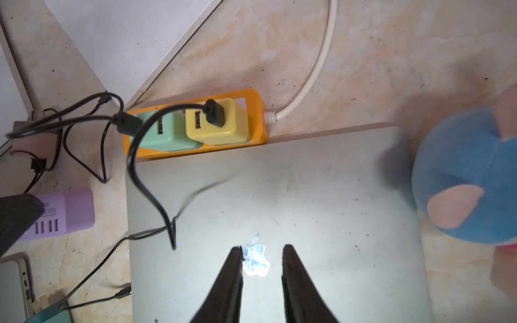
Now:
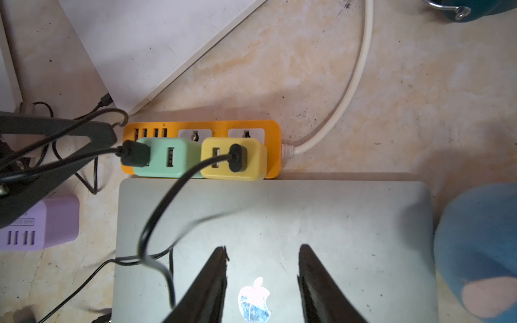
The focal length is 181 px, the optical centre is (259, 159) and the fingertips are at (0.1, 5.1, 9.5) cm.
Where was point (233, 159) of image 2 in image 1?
[208, 110]
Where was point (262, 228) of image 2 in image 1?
[254, 191]
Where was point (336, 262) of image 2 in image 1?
[323, 211]
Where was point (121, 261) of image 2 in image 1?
[134, 237]
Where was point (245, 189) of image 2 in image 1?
[235, 157]
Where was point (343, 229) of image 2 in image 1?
[326, 180]
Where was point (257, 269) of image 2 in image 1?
[253, 227]
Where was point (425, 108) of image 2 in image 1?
[395, 58]
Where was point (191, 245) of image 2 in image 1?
[193, 214]
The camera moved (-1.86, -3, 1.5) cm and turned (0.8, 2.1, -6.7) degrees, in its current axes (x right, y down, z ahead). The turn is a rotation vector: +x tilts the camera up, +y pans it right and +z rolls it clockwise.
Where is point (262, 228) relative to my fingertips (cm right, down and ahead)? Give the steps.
Match in image 1: (254, 191)
Lens distortion: small
Corrected for the turn = (254, 191) rotated by (-0.8, -2.1, 6.7) degrees = (243, 192)
Shift in y = 192 − 228 = -36 px
Pixels from centre = 192 − 159 = 33 px
Depth = (focal length × move down − pixels from centre × move ahead) / shift = (181 × (-3) − 33 × 1.5) / (-36) = (-543 − 49.5) / (-36) = -592.5 / (-36) = 16.5 cm
Right of the camera ≈ 0.2 cm
Down from the camera ≈ 5.9 cm
Offset = (right, down, depth) − fingertips = (0.2, 5.9, 16.5) − (0.1, 5.1, 9.5) = (0.1, 0.8, 7.0) cm
Would the fingertips close on that exact spot? no
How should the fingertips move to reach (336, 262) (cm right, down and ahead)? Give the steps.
Match in image 1: (323, 211)
Lens distortion: small
Corrected for the turn = (323, 211) rotated by (-0.8, -2.1, 6.7) degrees = (309, 220)
Shift in y = 220 − 262 = -42 px
Pixels from centre = 220 − 159 = 61 px
Depth = (focal length × move down − pixels from centre × move ahead) / shift = (181 × (-3) − 61 × 1.5) / (-42) = (-543 − 91.5) / (-42) = -634.5 / (-42) = 15.1 cm
Right of the camera ≈ 6.4 cm
Down from the camera ≈ 8.1 cm
Offset = (right, down, depth) − fingertips = (6.4, 8.1, 15.1) − (0.1, 5.1, 9.5) = (6.3, 3.0, 5.6) cm
Would the fingertips close on that exact spot? no
